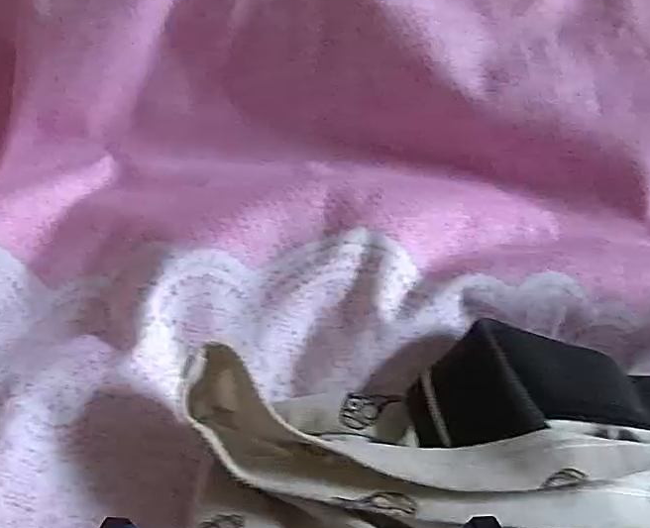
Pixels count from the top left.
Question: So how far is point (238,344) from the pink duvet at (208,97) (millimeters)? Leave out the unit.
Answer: 135

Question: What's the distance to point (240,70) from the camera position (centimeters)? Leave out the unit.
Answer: 27.0

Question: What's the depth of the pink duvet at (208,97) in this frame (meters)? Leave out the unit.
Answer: 0.276

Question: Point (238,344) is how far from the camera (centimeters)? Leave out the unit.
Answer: 19.5

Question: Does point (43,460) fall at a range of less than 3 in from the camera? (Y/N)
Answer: N

